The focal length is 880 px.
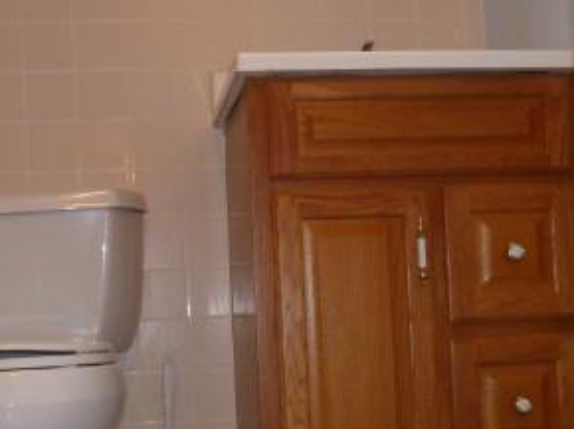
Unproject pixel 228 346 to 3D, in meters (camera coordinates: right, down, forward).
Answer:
(-0.14, 0.32, 2.11)

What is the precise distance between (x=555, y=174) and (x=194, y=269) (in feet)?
2.83

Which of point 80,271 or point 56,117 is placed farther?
point 56,117

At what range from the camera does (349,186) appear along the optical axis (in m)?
1.66

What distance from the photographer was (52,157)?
2109 mm

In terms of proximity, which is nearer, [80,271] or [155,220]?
[80,271]

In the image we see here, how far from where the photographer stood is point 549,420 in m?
1.67

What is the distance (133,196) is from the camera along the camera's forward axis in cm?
183

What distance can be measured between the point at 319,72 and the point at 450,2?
0.83 metres

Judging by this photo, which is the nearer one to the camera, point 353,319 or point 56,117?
point 353,319

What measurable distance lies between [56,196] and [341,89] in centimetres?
61

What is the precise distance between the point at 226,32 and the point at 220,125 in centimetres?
25

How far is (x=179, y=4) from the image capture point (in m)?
2.21

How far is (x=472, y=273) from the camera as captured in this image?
1.68m

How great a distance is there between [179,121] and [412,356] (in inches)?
34.5

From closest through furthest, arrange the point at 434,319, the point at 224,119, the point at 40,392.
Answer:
1. the point at 40,392
2. the point at 434,319
3. the point at 224,119

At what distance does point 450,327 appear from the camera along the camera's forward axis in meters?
1.65

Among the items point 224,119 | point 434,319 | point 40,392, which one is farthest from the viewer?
point 224,119

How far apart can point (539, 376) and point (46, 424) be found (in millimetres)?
918

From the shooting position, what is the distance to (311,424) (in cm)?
159

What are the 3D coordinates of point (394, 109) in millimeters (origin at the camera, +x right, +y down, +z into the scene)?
(203, -197, 1687)

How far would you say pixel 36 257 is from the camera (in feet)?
5.77

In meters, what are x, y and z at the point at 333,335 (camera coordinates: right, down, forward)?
(0.09, 0.22, 1.62)
